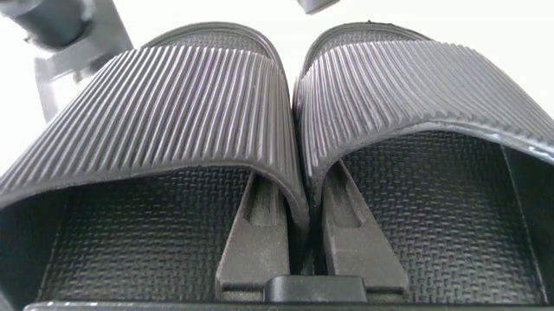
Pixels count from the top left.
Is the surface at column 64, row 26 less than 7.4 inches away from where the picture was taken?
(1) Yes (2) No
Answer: (2)
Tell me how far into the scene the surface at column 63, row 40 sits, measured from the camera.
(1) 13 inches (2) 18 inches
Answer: (1)
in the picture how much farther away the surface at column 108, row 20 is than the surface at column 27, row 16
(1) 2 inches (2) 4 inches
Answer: (1)
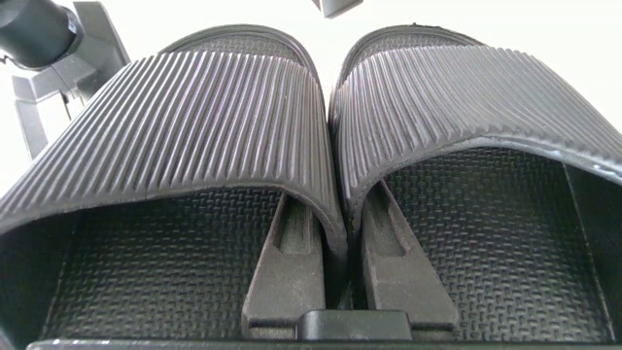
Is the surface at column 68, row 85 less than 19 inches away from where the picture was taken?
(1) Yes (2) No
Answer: (1)
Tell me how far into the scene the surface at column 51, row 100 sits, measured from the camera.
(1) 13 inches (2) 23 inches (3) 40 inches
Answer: (1)
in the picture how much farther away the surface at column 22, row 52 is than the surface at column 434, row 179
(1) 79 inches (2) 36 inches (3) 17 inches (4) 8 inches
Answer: (4)
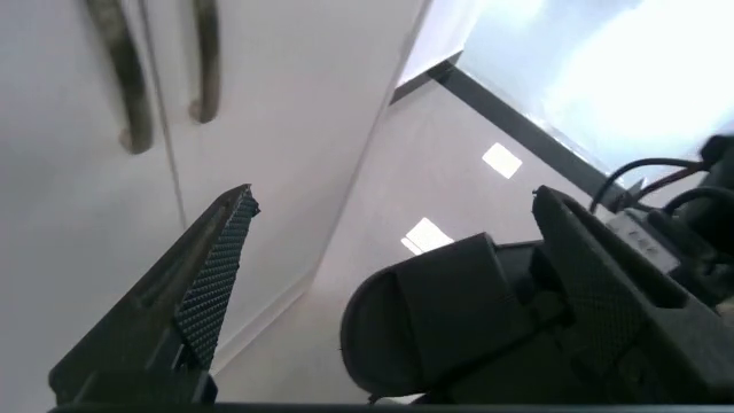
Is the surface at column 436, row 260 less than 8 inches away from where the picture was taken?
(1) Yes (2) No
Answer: (2)
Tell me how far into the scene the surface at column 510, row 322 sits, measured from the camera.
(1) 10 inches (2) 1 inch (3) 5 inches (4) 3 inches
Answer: (1)
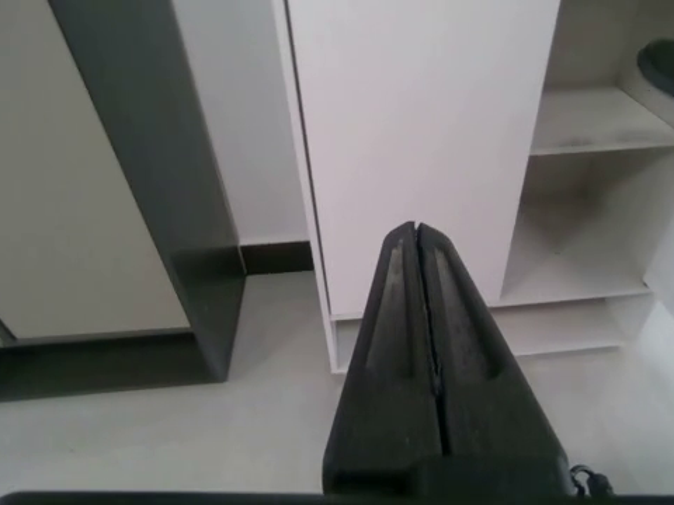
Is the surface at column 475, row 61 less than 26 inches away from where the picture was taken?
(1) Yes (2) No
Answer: (1)
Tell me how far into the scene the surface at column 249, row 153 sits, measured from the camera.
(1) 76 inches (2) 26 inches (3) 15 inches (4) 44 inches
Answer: (2)
